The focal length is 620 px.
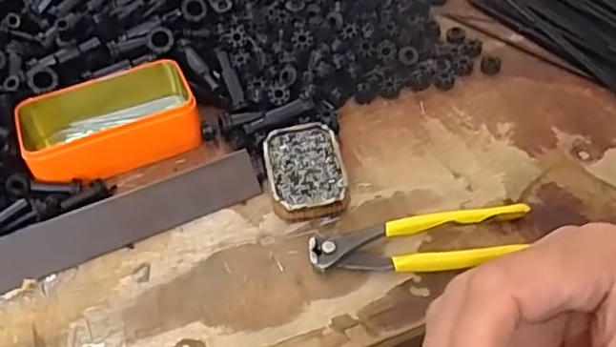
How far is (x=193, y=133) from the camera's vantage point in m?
0.53

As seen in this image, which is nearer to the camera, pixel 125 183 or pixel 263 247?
pixel 263 247

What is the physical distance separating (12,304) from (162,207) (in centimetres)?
12.6

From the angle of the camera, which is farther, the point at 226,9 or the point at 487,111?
the point at 226,9

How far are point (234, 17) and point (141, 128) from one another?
0.524ft

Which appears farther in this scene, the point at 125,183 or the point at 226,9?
the point at 226,9

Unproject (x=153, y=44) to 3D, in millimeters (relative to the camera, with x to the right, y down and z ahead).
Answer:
(-141, -117, 559)

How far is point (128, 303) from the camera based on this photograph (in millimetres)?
440

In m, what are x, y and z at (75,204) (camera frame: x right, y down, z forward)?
(-0.184, 0.025, 0.489)

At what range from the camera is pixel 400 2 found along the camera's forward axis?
2.028 ft

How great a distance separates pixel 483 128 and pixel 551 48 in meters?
0.13

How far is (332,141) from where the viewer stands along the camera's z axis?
0.51 metres

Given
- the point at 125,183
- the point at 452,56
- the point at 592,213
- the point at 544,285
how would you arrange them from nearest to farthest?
the point at 544,285, the point at 592,213, the point at 125,183, the point at 452,56

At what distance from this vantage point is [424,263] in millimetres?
438

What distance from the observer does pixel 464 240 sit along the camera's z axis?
0.46 meters

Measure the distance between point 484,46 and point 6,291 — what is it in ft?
1.57

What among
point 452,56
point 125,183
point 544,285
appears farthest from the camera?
point 452,56

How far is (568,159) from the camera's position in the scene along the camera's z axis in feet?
1.64

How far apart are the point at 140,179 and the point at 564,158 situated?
1.151 feet

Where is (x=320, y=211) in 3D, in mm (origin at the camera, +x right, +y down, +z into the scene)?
(10, 29, 469)

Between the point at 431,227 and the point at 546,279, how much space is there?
262 mm

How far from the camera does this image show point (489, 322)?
0.19 m

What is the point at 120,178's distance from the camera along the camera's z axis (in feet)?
1.70
